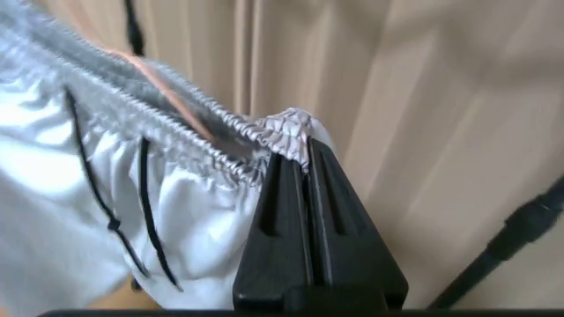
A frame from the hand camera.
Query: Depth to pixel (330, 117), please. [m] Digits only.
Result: 0.675
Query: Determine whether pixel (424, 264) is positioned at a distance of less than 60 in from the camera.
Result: Yes.
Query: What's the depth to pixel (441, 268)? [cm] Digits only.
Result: 75.0
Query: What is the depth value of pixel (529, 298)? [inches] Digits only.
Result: 26.5
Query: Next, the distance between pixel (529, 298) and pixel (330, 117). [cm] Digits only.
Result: 64.2
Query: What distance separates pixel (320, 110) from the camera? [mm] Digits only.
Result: 681
